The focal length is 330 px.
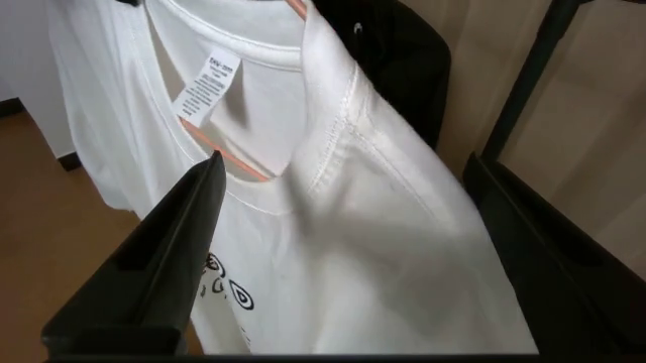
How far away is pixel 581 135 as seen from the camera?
0.662 meters

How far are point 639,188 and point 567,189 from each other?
0.461ft

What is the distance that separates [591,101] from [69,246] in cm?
184.5

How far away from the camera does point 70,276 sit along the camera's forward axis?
1.295m

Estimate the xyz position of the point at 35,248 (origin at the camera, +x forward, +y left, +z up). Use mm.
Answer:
(1370, 1230, -281)

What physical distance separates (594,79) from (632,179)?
205 mm

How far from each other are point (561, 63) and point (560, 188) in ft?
0.994

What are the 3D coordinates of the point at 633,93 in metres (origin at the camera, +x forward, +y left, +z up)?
(0.563, -0.547, 0.158)

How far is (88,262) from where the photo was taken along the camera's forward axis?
1.342 metres

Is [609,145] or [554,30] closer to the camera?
[554,30]

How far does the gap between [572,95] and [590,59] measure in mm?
71

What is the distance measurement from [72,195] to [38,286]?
50.9 cm

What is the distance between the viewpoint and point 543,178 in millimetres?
769

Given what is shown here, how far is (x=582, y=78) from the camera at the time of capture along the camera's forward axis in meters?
0.598

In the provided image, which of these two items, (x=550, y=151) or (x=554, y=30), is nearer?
(x=554, y=30)

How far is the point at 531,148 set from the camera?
730mm

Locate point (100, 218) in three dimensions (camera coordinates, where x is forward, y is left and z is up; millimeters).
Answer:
(1514, 1047, -166)

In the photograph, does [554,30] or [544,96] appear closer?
[554,30]

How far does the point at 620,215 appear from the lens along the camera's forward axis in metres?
0.642

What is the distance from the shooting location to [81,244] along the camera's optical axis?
4.602 feet

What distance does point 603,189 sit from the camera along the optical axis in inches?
25.96
